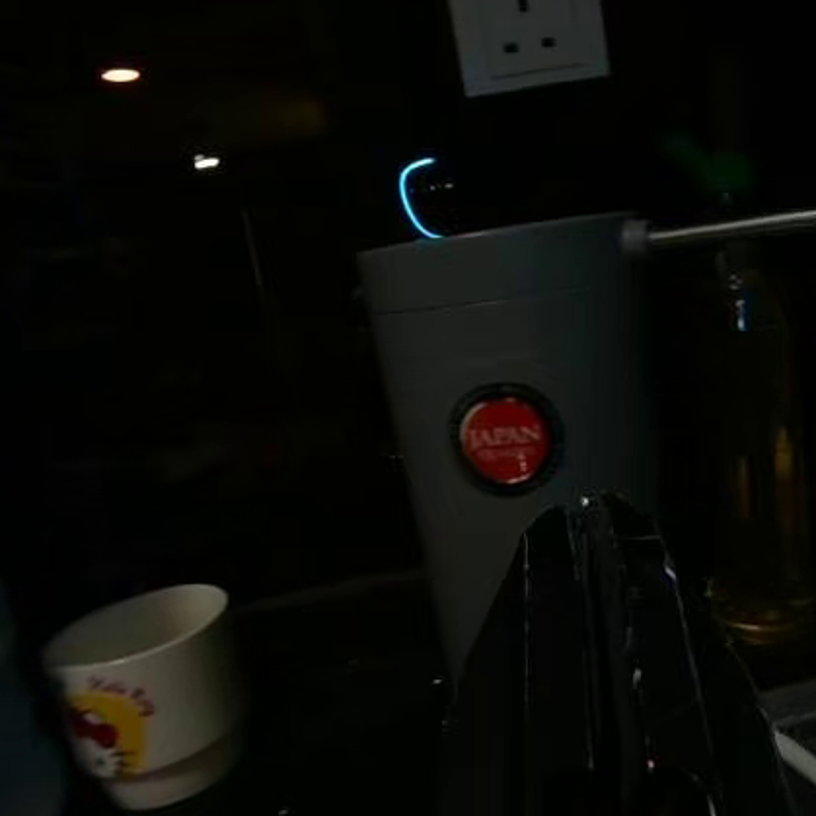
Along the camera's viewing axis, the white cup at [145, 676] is 14.0 in out.
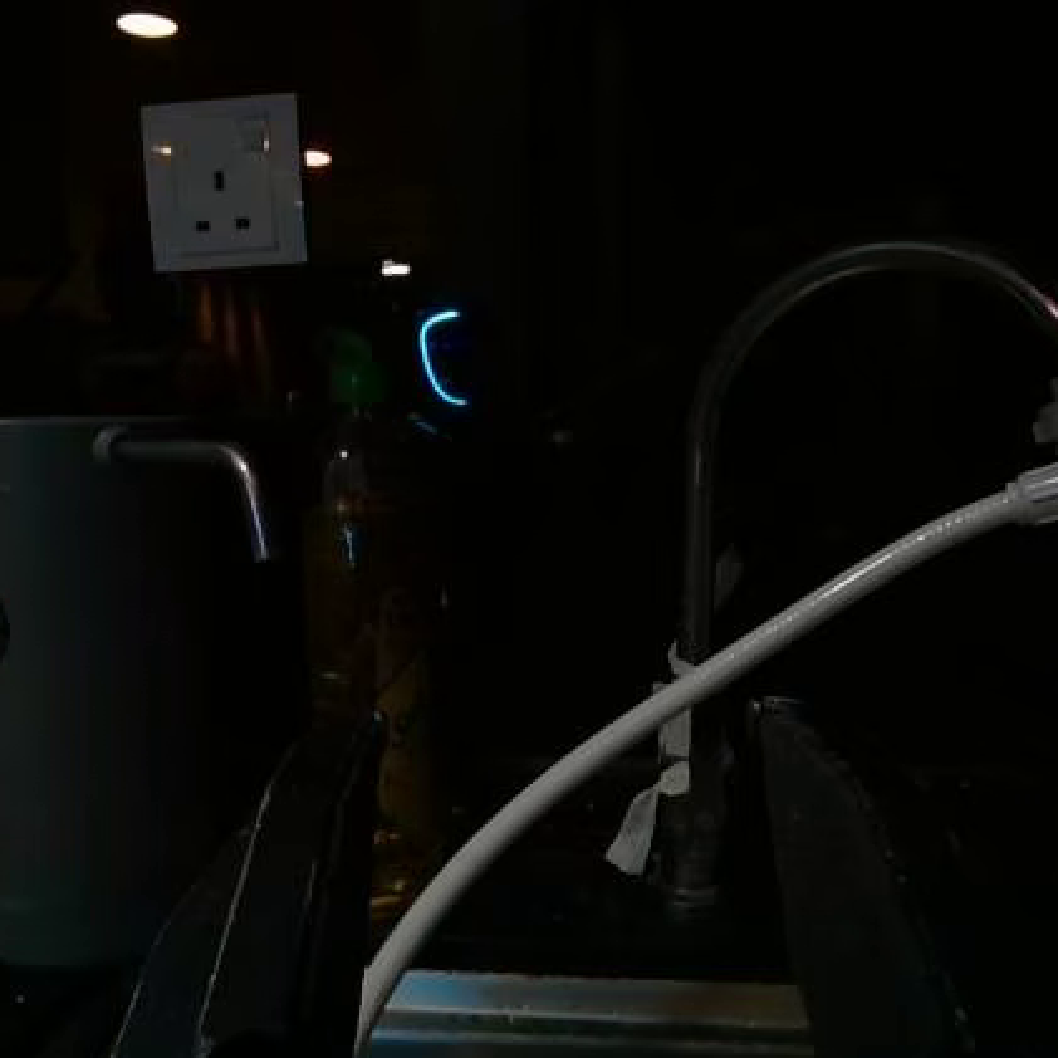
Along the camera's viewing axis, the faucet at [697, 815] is 17.5 in out.
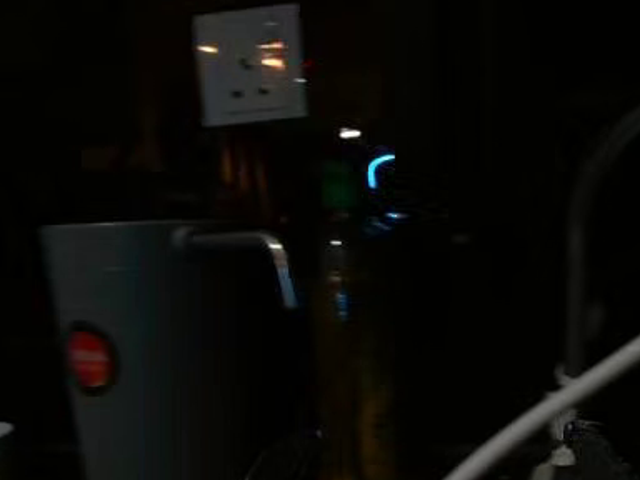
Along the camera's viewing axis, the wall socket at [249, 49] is 20.3 in out.
